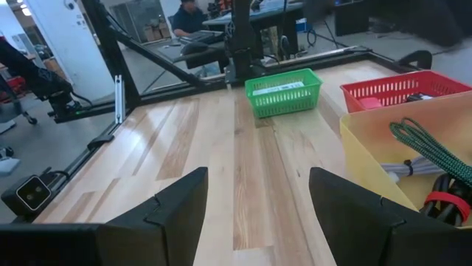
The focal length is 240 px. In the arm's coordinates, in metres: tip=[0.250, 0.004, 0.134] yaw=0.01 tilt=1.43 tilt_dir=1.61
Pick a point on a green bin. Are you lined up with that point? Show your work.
Green bin: at (284, 93)
Going straight down, the gripper lands: below the image
Error right in the image ≈ 0.064 m
Error up in the image ≈ 0.368 m
Image right, in the arm's axes = (cos(yaw), sin(yaw)) = (cos(0.01), sin(0.01)) = (1.000, 0.010)
Image up, in the arm's axes = (-sin(yaw), cos(yaw)) = (-0.010, 1.000)
Move = error right * image right + error up * image up = 0.064 * (1.000, 0.010) + 0.368 * (-0.010, 1.000) = (0.060, 0.369) m
Target = tip + move = (0.250, 0.004) + (0.060, 0.369) = (0.310, 0.373) m
Distance to move = sqrt(0.060^2 + 0.369^2) = 0.374 m
Lined up (within 0.02 m)? 0.374 >= 0.02, so no
